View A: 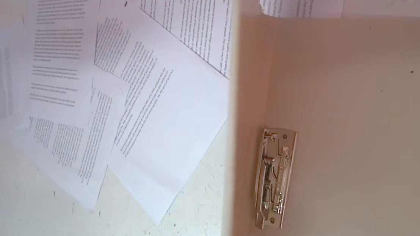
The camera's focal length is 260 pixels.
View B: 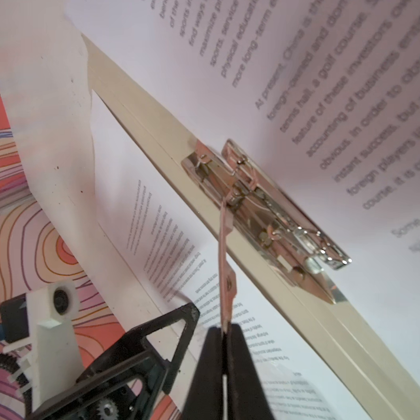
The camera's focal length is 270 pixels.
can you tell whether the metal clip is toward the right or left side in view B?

right

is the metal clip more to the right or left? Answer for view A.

right

